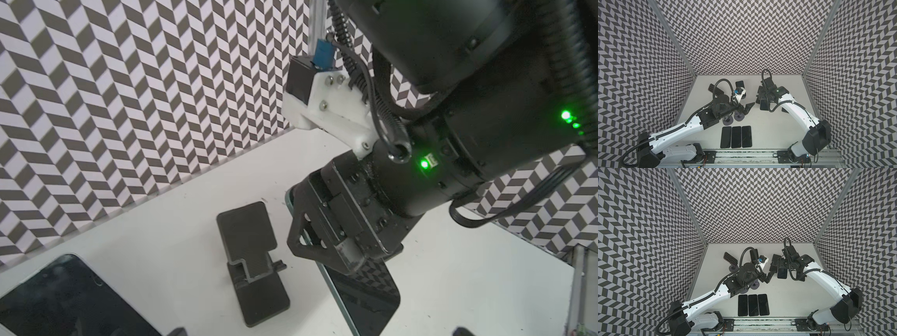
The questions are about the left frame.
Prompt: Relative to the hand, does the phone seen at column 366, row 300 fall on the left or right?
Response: Hmm, right.

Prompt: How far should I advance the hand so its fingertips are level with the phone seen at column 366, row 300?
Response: 0.116 m forward.

